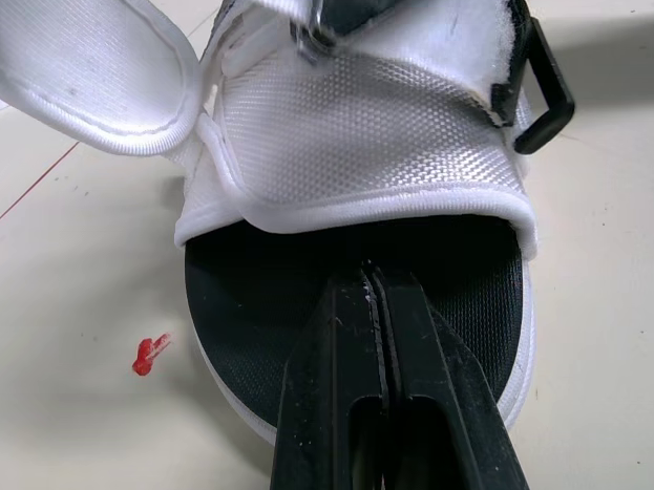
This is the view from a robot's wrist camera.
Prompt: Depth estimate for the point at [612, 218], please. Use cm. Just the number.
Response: 12

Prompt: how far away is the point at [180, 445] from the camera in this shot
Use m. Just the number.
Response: 0.10

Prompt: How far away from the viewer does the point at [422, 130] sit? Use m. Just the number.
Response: 0.08

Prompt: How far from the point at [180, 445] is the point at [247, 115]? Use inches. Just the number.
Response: 3

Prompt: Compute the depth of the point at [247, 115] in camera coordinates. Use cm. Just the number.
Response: 10

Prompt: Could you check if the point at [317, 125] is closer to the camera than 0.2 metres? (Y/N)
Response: Y

